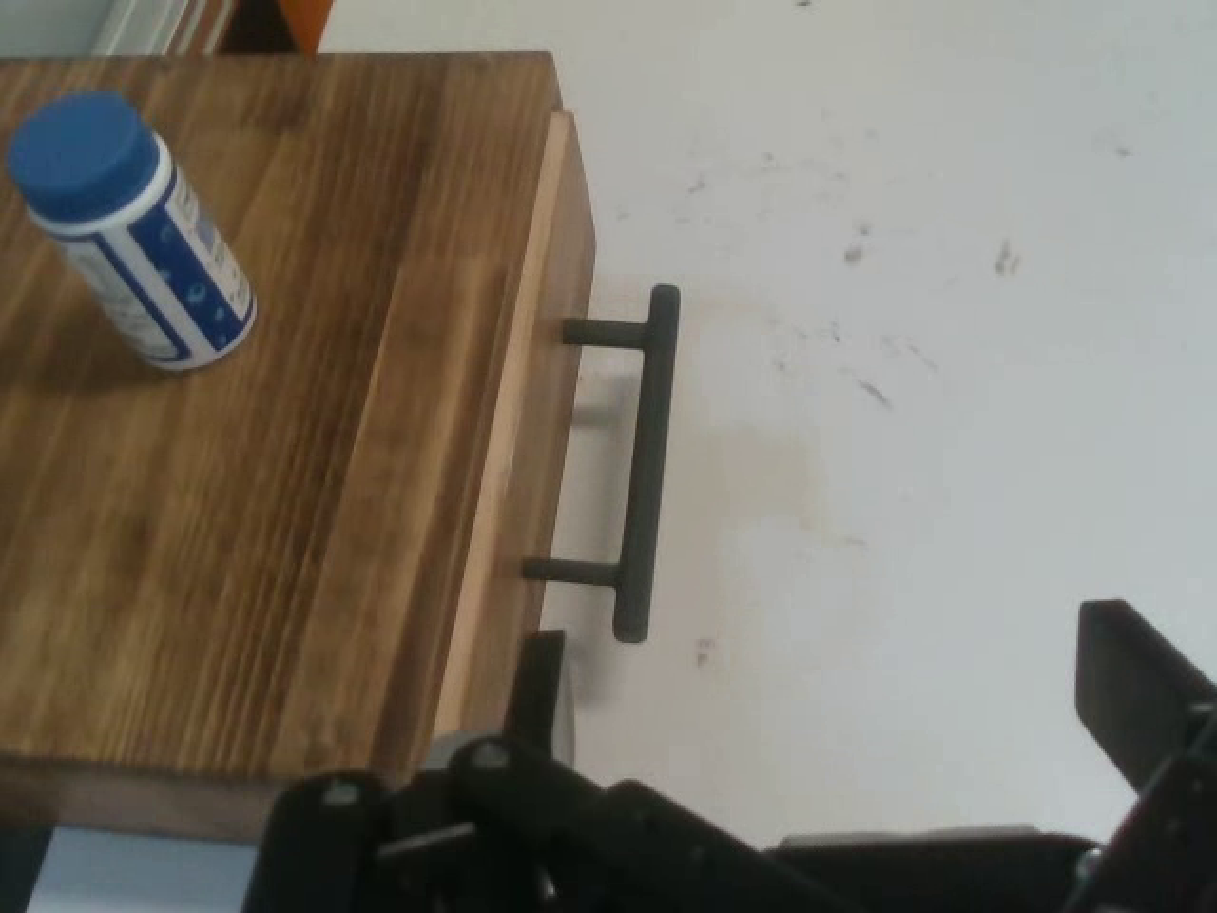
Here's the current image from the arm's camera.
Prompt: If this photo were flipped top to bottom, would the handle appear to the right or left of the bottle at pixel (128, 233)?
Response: right

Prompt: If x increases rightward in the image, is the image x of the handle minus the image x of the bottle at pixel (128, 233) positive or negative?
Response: positive

